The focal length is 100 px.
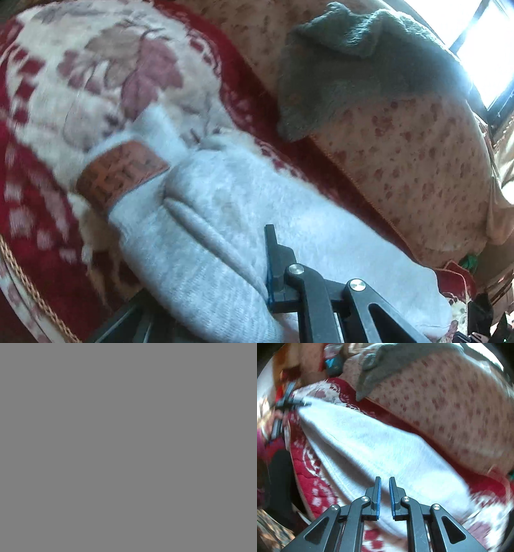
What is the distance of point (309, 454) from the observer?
9.75 inches

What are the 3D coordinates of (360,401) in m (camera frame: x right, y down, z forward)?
(-0.142, -0.310, 0.523)

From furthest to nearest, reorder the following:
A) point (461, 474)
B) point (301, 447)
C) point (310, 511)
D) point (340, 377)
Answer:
point (340, 377) > point (461, 474) > point (301, 447) > point (310, 511)

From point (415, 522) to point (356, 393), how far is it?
0.652 meters

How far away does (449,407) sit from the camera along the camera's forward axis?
0.320 m

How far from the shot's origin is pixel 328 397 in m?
0.496

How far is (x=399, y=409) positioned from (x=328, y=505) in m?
0.465

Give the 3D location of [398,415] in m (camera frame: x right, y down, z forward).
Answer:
(0.069, -0.178, 0.445)

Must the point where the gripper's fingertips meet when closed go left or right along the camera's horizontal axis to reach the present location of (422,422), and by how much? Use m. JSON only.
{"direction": "right", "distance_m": 0.165}

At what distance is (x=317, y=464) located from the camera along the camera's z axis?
23.0 centimetres

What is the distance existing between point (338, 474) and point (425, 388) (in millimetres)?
477

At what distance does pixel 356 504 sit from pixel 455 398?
0.491 meters

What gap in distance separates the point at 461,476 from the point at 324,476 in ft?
1.573

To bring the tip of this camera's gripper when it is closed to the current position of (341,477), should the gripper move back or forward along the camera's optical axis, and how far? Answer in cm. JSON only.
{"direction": "forward", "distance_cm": 5.5}

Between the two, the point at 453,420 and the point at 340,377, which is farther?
the point at 340,377

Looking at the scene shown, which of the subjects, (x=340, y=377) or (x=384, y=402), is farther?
(x=340, y=377)

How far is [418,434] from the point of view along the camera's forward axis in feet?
1.321

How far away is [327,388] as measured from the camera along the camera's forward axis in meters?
0.485

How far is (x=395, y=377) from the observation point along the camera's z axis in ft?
1.352

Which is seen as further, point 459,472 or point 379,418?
point 379,418

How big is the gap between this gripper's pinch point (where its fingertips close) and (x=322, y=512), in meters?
0.179

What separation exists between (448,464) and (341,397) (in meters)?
0.718

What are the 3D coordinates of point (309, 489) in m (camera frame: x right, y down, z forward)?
(-0.192, 0.092, 0.189)

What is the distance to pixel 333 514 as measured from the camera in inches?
2.15

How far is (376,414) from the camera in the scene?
0.465 metres

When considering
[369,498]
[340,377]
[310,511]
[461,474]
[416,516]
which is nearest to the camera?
[416,516]

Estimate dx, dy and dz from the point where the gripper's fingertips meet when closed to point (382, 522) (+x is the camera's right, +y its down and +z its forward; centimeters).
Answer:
(-0.4, 8.3, 1.3)
